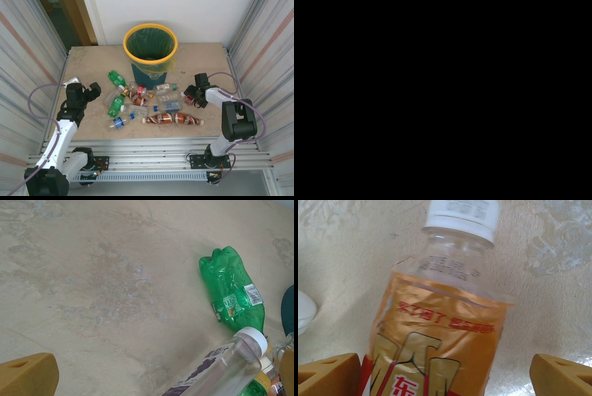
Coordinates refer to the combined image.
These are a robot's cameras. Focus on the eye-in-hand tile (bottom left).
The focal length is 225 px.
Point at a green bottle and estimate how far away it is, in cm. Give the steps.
Location: (234, 289)
Endpoints: (211, 302), (254, 283)
Size in the image = √((254 − 211)² + (302 − 283)²) = 47 px
True size ≈ 6.7 cm
Distance from the camera = focal length × true size / size in the image = 225 × 6.7 / 47 = 32.1 cm
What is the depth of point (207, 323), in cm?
32.1
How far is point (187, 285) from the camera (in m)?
0.340
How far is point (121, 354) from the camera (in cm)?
26.2
